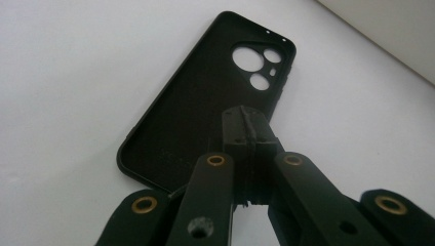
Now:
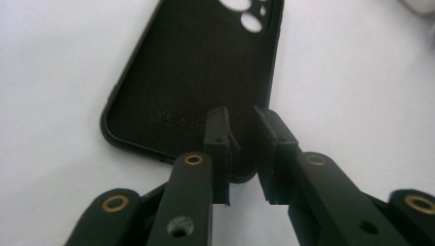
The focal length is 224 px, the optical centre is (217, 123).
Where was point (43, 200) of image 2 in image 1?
out of view
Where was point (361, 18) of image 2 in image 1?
[394, 126]
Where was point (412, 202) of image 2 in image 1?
on the gripper
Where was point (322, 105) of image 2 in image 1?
out of view
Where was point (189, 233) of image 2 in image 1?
on the gripper
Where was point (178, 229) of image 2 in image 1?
on the gripper
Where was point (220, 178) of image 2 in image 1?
on the gripper
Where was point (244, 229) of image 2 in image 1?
out of view
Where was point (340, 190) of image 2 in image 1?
on the gripper
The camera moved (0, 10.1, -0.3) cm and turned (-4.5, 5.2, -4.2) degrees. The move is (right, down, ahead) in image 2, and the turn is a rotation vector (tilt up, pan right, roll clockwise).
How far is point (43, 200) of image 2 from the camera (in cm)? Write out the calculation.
In image 1: out of view, so can't triangulate
Depth ≈ 8.8 cm
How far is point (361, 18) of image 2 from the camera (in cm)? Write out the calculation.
In image 1: (394, 126)
Lens distortion: small
Corrected for the turn = (394, 126) rotated by (4.5, -5.2, 4.2) degrees = (363, 120)
Parallax in y = 120 - 18 = 102 px
Pixels from centre = 120 - 123 = -3 px
Depth = (focal length × move down - pixels from centre × move ahead) / parallax = (224 × 10.1 - (-3) × (-0.3)) / 102 = (2262.4 - 0.9) / 102 = 2261.5 / 102 = 22.2 cm
